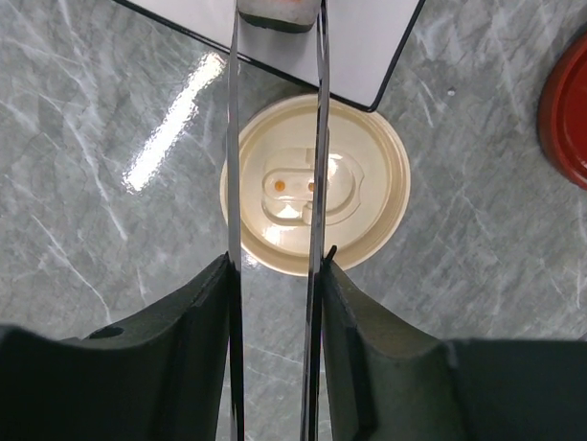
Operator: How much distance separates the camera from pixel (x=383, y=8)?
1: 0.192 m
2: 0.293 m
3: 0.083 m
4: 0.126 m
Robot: 1
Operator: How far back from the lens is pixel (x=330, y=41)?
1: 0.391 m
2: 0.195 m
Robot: 2
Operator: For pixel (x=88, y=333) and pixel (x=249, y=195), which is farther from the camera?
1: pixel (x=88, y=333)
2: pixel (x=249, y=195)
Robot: 1
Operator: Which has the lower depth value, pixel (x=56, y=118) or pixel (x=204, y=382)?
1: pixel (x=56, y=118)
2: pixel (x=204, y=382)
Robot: 2
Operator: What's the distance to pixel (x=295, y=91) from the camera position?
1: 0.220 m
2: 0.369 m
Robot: 1
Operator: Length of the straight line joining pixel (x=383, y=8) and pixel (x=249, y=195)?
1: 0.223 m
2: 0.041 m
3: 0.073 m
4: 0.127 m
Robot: 4
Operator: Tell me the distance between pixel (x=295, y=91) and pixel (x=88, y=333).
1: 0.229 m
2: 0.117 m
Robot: 1
